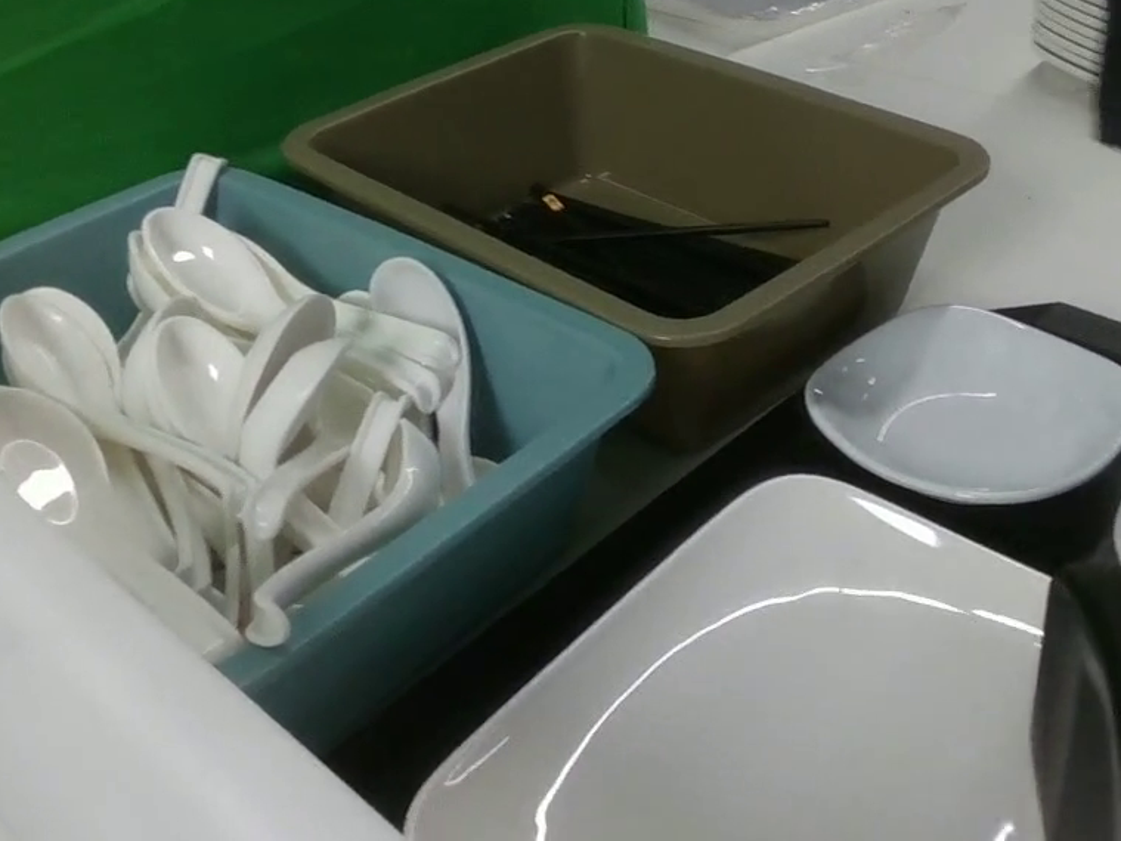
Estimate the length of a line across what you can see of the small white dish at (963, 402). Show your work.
Actual size ≈ 12.8 cm
Opposite edges: (834, 357), (1109, 459)
Size in the image = √((1109 - 834)² + (459 - 357)²) = 293 px
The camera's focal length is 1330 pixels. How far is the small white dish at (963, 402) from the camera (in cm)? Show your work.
Depth = focal length · actual size / size in the image = 1330 · 12.8 / 293 = 58.1 cm
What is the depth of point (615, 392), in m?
0.504
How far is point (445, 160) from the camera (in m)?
0.749
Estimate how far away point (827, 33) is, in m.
1.067
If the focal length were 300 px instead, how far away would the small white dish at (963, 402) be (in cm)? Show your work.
Depth = focal length · actual size / size in the image = 300 · 12.8 / 293 = 13.1 cm
